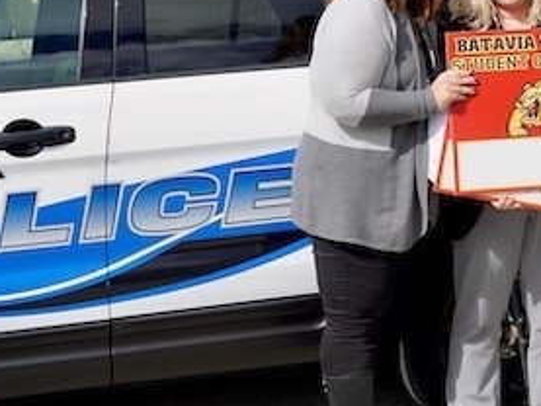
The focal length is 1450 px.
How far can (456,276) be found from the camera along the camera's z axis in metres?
4.75

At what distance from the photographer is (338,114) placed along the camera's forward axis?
4293 mm

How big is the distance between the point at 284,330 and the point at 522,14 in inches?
52.2

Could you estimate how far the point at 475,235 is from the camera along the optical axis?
467cm

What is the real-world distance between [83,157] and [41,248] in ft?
1.04

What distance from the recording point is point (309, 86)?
462 centimetres

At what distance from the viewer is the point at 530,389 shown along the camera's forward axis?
4832 millimetres

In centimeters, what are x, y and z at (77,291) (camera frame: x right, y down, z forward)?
(-61, 28, 470)

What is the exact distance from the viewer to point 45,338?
4.71 meters

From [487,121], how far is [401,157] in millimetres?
283

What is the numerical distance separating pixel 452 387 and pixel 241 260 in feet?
2.72

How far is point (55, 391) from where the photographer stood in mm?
4798

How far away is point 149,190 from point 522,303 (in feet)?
4.28

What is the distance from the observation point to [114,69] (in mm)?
4773

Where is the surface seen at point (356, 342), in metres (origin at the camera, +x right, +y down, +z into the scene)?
(0.27, 0.44, 4.56)

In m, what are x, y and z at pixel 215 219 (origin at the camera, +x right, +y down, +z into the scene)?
(-0.18, 0.05, 4.77)

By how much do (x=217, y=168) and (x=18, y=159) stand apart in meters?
0.63

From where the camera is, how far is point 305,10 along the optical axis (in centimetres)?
497
